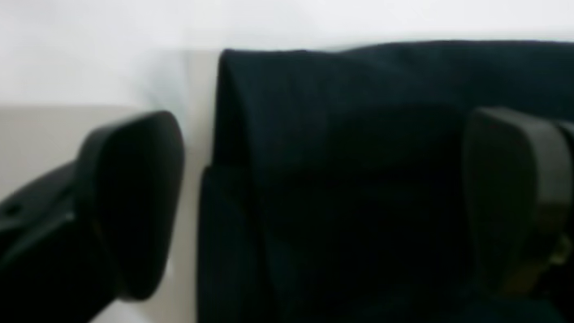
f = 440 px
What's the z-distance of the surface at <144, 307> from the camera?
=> 5.6 inches.
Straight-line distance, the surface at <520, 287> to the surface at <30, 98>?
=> 5.6 inches.
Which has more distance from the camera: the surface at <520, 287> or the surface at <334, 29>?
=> The surface at <334, 29>.
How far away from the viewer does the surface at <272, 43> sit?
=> 5.2 inches.
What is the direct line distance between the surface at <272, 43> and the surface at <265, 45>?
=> 0.1 inches.
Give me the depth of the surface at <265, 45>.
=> 5.2 inches.
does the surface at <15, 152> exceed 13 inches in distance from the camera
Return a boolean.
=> False
